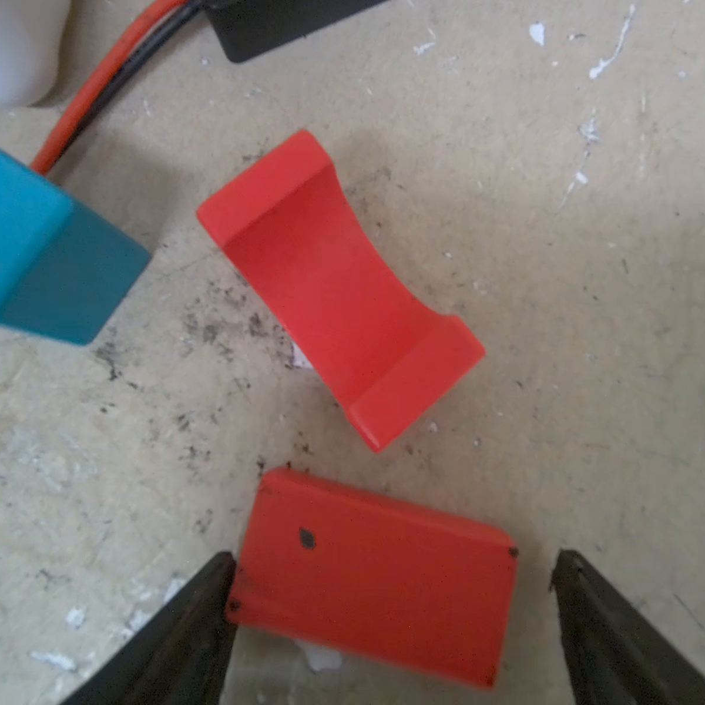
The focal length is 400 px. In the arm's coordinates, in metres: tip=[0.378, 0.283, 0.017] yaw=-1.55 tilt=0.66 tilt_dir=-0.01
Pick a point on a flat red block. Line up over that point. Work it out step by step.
Flat red block: pixel (377, 580)
Where the gripper would land: (391, 576)
Error right in the picture: about -0.003 m
Error up in the picture: about 0.002 m
Picture right, in the arm's axes = (cos(yaw), sin(yaw)) = (cos(-1.55), sin(-1.55)) = (0.021, -1.000)
Picture up, in the arm's axes = (-sin(yaw), cos(yaw)) = (1.000, 0.021)
Move = error right * picture right + error up * picture up = -0.003 * (0.021, -1.000) + 0.002 * (1.000, 0.021) = (0.002, 0.003) m
Goal = tip + move = (0.378, 0.283) + (0.002, 0.003) = (0.380, 0.286) m
Length of the move = sqrt(0.002^2 + 0.003^2) = 0.004 m
Already lined up (within 0.02 m)? 0.004 < 0.02, so yes
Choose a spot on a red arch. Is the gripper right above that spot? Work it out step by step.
Red arch: pixel (340, 286)
Where the gripper would land: (391, 576)
Error right in the picture: about -0.013 m
Error up in the picture: about 0.064 m
Picture right, in the arm's axes = (cos(yaw), sin(yaw)) = (cos(-1.55), sin(-1.55)) = (0.021, -1.000)
Picture up, in the arm's axes = (-sin(yaw), cos(yaw)) = (1.000, 0.021)
Move = error right * picture right + error up * picture up = -0.013 * (0.021, -1.000) + 0.064 * (1.000, 0.021) = (0.064, 0.014) m
Goal = tip + move = (0.378, 0.283) + (0.064, 0.014) = (0.442, 0.297) m
Length of the move = sqrt(0.064^2 + 0.014^2) = 0.066 m
Lined up (within 0.02 m)? 0.066 >= 0.02, so no
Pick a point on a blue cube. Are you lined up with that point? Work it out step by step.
Blue cube: pixel (10, 238)
Where the gripper would land: (391, 576)
Error right in the picture: about -0.079 m
Error up in the picture: about 0.068 m
Picture right, in the arm's axes = (cos(yaw), sin(yaw)) = (cos(-1.55), sin(-1.55)) = (0.021, -1.000)
Picture up, in the arm's axes = (-sin(yaw), cos(yaw)) = (1.000, 0.021)
Move = error right * picture right + error up * picture up = -0.079 * (0.021, -1.000) + 0.068 * (1.000, 0.021) = (0.066, 0.080) m
Goal = tip + move = (0.378, 0.283) + (0.066, 0.080) = (0.444, 0.363) m
Length of the move = sqrt(0.066^2 + 0.080^2) = 0.104 m
Lined up (within 0.02 m)? 0.104 >= 0.02, so no
